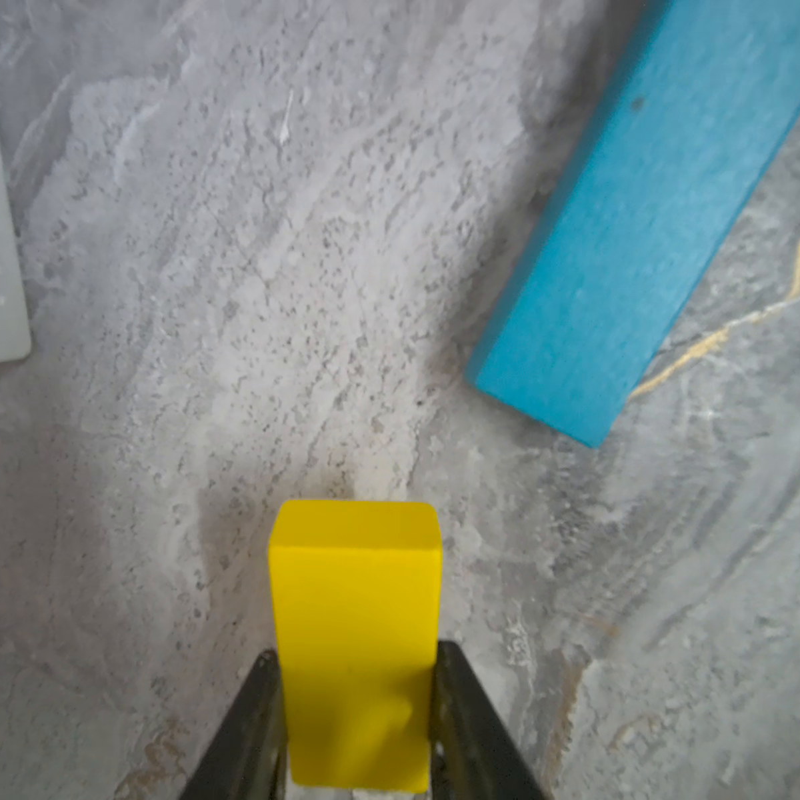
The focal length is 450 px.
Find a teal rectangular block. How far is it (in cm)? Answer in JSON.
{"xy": [713, 85], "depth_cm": 7.7}
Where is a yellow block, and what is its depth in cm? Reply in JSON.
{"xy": [357, 557], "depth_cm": 7.5}
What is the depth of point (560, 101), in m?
0.09
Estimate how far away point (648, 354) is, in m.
0.09
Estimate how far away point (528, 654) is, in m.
0.12
